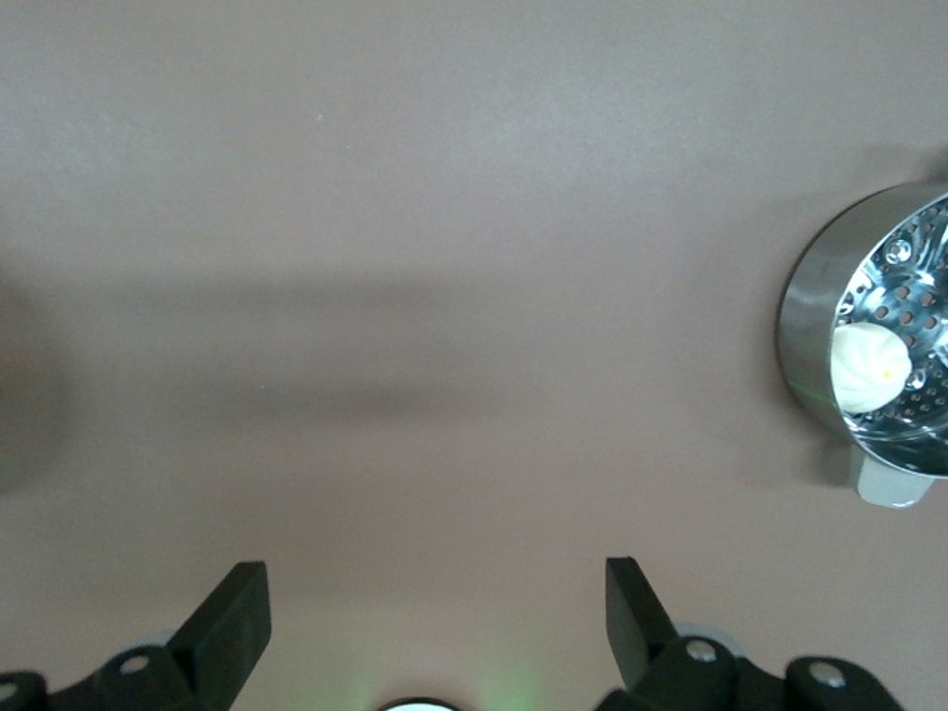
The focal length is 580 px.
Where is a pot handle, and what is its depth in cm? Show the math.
Position in the image: (883, 485)
Edge pixels: (851, 470), (919, 498)
Size in pixels = sqrt((919 - 851)^2 + (498 - 470)^2) = 74 px
Actual size ≈ 6.2 cm
Depth = focal length * actual size / size in pixels = 580 * 6.2 / 74 = 48.6 cm
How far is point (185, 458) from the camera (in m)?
0.545
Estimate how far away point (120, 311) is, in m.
0.507
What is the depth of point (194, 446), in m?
0.541
